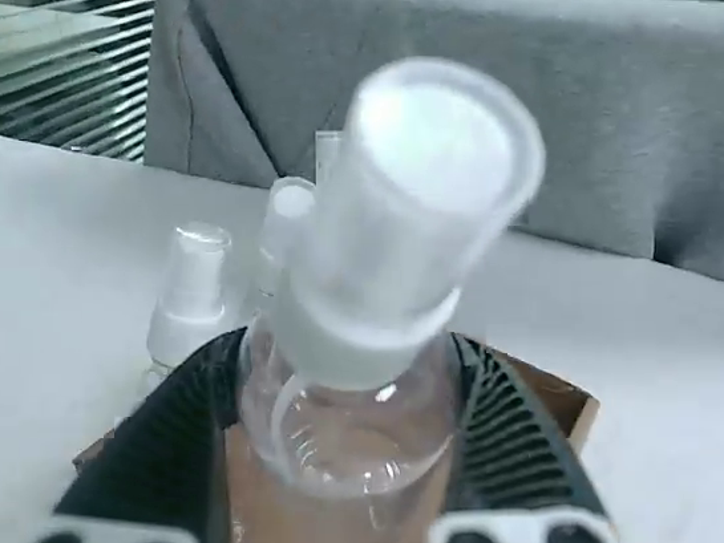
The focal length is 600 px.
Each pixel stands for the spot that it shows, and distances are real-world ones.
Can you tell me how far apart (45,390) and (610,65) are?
396 mm

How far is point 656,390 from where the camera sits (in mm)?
377

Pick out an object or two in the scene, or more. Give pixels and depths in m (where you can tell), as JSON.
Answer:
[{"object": "clear bottle", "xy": [364, 414]}, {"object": "grey sofa", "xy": [603, 122], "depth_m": 0.398}]

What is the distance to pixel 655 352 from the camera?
409 mm

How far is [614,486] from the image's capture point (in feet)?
1.028

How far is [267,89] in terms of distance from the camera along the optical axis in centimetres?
48.5

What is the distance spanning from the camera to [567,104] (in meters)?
0.399

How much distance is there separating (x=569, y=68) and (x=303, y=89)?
200 millimetres

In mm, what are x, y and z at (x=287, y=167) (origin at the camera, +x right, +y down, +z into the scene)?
(-66, -91, 526)

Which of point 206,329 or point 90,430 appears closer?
point 206,329

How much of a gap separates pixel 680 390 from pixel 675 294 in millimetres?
115

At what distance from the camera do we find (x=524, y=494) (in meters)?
0.087

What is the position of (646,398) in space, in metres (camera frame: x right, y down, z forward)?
(0.174, 0.078, 0.371)

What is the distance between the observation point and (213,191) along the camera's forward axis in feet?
1.929

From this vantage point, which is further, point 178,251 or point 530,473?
point 178,251

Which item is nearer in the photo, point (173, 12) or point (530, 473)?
point (530, 473)

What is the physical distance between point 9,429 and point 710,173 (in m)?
0.452

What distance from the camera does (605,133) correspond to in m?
0.401
